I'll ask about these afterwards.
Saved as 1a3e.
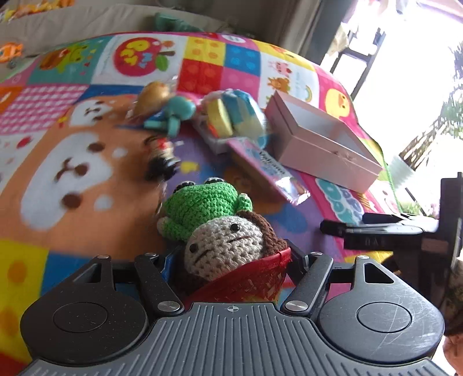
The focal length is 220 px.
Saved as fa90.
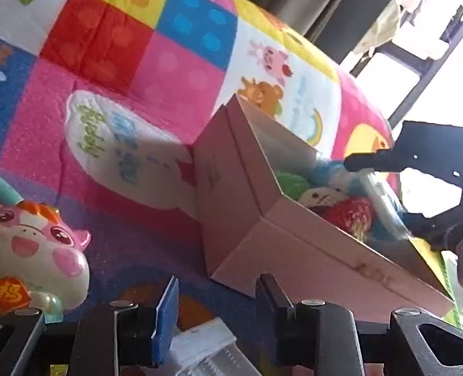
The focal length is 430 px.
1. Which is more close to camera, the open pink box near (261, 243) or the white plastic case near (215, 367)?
white plastic case
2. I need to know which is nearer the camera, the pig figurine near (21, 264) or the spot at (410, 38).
pig figurine near (21, 264)
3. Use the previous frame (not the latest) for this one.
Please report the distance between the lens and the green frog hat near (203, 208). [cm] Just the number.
13.5
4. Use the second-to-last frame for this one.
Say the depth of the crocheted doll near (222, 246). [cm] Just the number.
10.9
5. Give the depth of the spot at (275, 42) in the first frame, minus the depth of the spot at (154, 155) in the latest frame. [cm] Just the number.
48.8
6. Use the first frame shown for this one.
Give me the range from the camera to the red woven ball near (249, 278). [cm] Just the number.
9.3
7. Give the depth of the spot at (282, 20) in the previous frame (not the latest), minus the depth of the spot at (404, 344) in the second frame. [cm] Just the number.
66.9
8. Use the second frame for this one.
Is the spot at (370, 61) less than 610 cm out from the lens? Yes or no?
Yes.
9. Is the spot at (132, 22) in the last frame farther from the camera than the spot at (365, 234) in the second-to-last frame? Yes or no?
Yes.
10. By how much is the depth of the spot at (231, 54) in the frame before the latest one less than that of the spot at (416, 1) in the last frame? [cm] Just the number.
184.0
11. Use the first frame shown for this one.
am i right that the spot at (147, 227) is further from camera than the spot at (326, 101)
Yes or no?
No.
